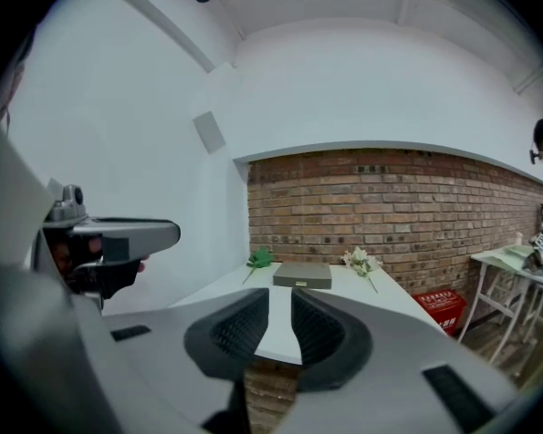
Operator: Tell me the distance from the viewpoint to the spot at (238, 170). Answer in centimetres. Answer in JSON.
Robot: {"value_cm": 87.9}
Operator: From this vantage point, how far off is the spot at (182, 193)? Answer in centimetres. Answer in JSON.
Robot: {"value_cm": 64.1}
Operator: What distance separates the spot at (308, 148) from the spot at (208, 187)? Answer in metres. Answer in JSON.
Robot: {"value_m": 0.629}
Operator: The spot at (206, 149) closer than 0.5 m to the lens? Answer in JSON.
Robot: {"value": false}
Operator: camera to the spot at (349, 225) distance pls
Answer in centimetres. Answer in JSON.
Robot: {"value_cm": 71.9}
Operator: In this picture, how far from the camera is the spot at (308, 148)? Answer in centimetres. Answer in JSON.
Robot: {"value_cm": 69.9}
